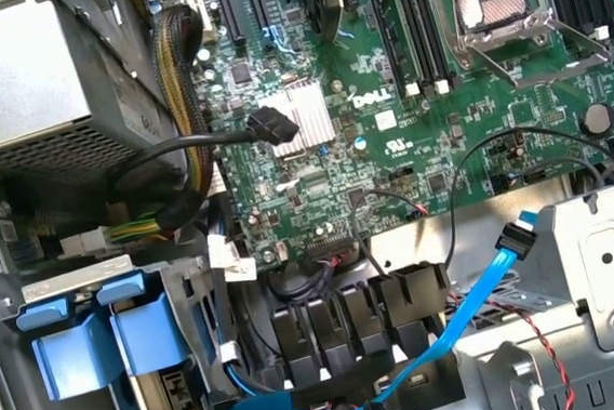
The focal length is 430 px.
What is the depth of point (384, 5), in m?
0.28
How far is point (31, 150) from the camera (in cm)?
16.7
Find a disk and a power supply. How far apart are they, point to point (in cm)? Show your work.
Disk: pixel (94, 341), depth: about 17.1 cm
Power supply: pixel (23, 86), depth: about 15.2 cm
Offset in the image plane: about 9.8 cm
Depth offset = 17.1 - 15.2 = 1.9 cm
Distance = sqrt(offset in the image plane^2 + depth offset^2) = sqrt(9.8^2 + 1.9^2) = 10.0 cm
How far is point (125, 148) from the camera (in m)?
0.20
